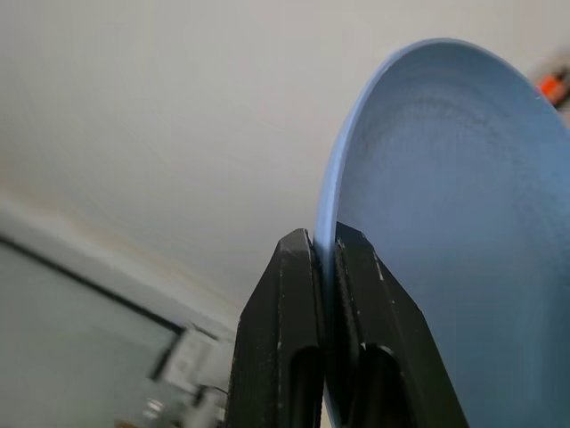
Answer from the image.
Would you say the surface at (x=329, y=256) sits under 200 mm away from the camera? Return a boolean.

true

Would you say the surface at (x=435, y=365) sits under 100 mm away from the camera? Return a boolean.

true

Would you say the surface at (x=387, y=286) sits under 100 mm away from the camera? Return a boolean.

true

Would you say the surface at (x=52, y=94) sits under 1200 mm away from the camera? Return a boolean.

true

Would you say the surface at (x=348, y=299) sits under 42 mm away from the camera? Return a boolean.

false

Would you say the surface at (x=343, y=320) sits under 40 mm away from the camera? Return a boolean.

false

